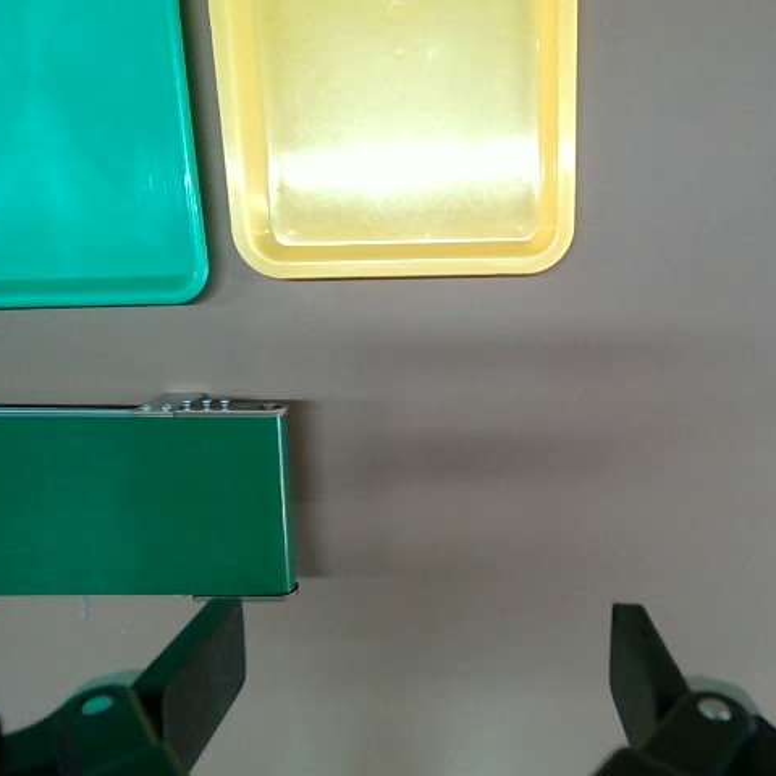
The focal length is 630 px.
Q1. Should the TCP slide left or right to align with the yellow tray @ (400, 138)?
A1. Left

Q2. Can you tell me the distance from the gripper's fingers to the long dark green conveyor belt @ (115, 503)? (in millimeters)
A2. 418mm

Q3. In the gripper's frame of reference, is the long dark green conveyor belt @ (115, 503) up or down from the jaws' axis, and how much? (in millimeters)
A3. 65mm down

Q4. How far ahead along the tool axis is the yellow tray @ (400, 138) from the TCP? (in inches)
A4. 14in

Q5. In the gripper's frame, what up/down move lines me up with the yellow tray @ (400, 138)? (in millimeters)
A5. 220mm up

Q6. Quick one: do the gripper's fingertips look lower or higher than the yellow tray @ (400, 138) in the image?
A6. Lower

